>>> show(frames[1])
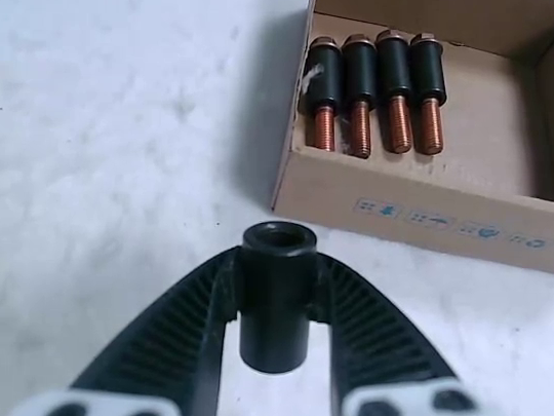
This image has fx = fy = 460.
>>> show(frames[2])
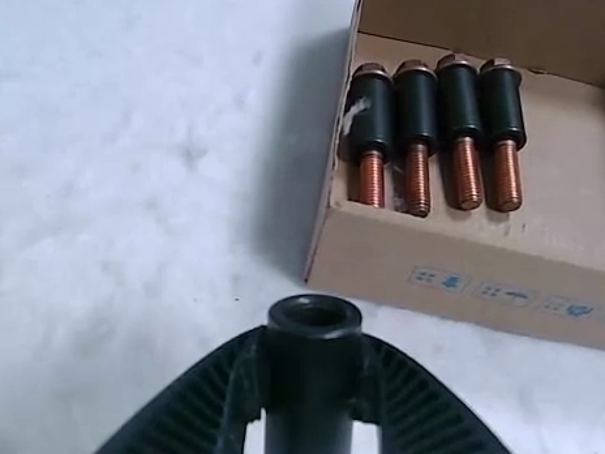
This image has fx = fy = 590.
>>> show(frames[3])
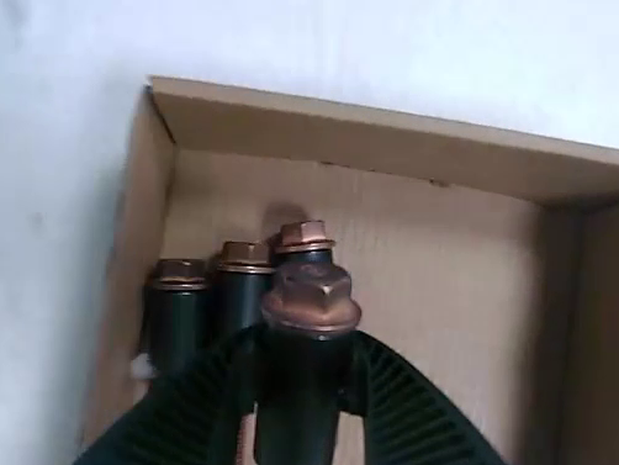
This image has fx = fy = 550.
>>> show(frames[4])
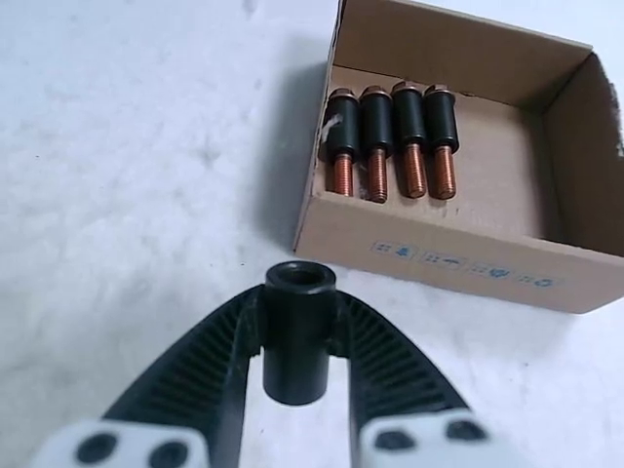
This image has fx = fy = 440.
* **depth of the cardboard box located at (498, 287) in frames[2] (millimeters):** 185
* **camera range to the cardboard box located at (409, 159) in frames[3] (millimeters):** 170
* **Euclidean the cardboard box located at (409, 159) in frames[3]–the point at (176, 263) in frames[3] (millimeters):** 77
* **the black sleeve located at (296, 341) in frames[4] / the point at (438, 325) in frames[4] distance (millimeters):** 104
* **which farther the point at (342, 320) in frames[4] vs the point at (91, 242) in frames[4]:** point at (91, 242) in frames[4]
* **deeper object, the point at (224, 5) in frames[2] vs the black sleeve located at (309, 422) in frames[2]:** point at (224, 5) in frames[2]
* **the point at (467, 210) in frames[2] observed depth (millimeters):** 234
